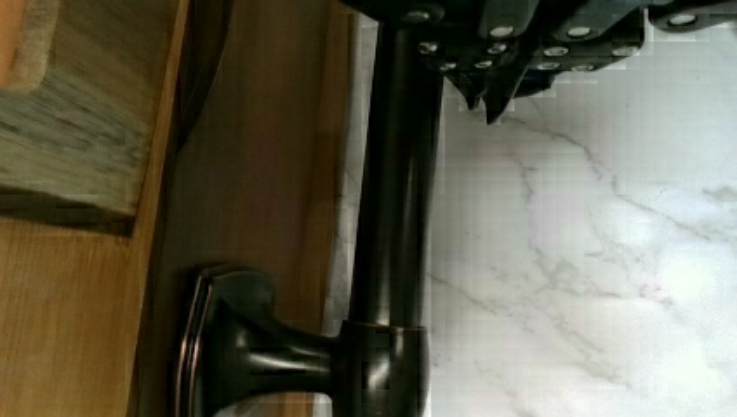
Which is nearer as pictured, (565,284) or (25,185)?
(25,185)

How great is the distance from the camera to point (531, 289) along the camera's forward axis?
214 mm

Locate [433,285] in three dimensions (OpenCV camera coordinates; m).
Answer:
(0.024, 0.035, 0.223)

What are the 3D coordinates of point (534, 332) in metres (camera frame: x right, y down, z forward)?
(0.062, 0.051, 0.211)

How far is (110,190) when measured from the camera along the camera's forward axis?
105 millimetres

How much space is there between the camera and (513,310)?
0.21 meters

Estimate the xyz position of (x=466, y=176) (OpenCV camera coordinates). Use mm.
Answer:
(38, -11, 226)

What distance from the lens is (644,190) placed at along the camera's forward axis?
210 mm

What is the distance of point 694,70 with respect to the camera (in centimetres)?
21.2

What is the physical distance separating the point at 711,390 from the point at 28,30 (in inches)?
9.02

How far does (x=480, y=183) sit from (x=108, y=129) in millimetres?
154

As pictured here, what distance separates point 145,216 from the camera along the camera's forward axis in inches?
4.50

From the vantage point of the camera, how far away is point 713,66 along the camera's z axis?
0.21m

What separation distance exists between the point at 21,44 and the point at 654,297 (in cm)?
21.0

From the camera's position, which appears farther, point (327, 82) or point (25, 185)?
point (327, 82)

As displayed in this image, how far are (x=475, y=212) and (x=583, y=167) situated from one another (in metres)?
0.05

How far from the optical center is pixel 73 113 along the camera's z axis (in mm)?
95

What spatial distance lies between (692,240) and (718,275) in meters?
0.01

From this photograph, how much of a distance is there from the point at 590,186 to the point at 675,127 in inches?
1.55

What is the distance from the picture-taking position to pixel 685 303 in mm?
202
